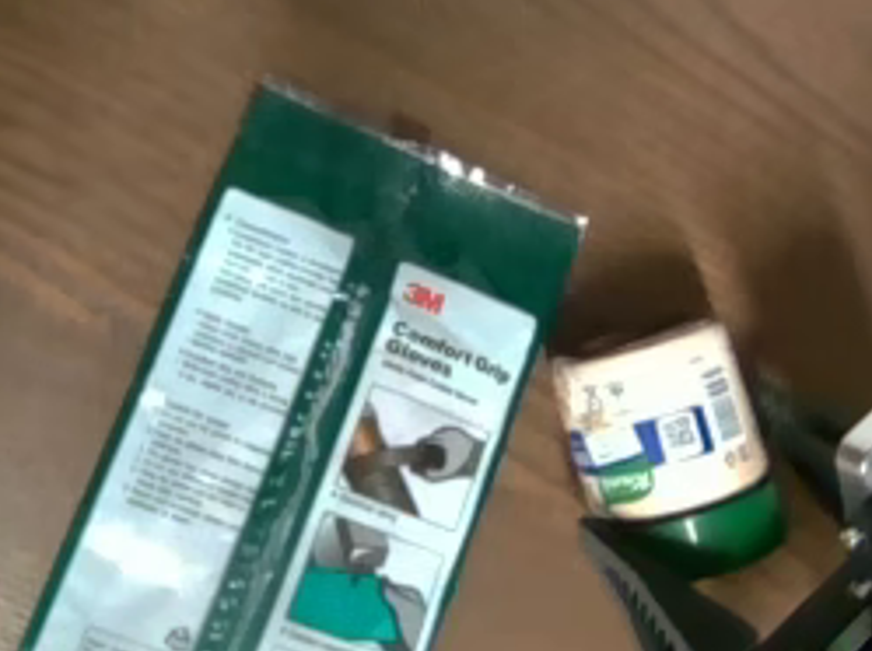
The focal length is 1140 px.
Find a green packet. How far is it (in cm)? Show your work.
Position in the image: (250, 586)
Opposite edges: (107, 449), (453, 592)
Apparent size = √((453 - 107)² + (592 - 449)²) = 374 px
Actual size ≈ 13.6 cm
Distance from the camera = focal length · actual size / apparent size = 1140 · 13.6 / 374 = 41.5 cm
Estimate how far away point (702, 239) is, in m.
0.47
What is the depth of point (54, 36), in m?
0.42
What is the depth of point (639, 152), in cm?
47.5
